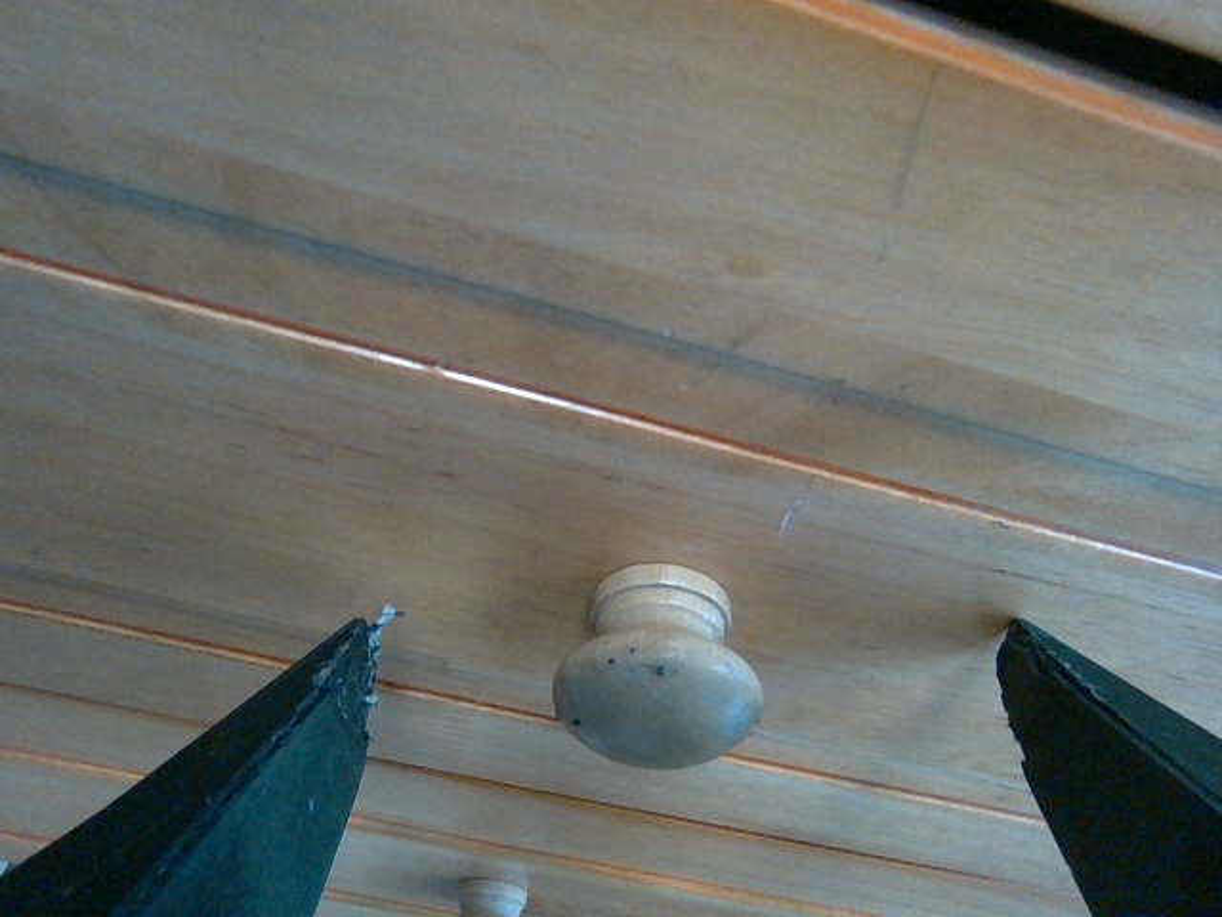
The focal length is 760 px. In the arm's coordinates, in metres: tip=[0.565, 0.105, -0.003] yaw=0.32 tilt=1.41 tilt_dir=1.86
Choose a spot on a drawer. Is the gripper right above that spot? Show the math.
Drawer: pixel (573, 440)
Spot straight below the gripper: (671, 638)
Gap right in the image ≈ -0.018 m
Gap up in the image ≈ 0.005 m
Image right, in the arm's axes = (cos(yaw), sin(yaw)) = (cos(0.32), sin(0.32)) = (0.949, 0.315)
Image up, in the arm's axes = (-sin(yaw), cos(yaw)) = (-0.315, 0.949)
Move = gap right × image right + gap up × image up = -0.018 × (0.949, 0.315) + 0.005 × (-0.315, 0.949) = (-0.019, -0.001) m
Target = tip + move = (0.565, 0.105) + (-0.019, -0.001) = (0.546, 0.104) m
Distance to move = √((-0.019)² + (-0.001)²) = 0.019 m
Lined up (within 0.02 m)? 0.019 < 0.02, so yes
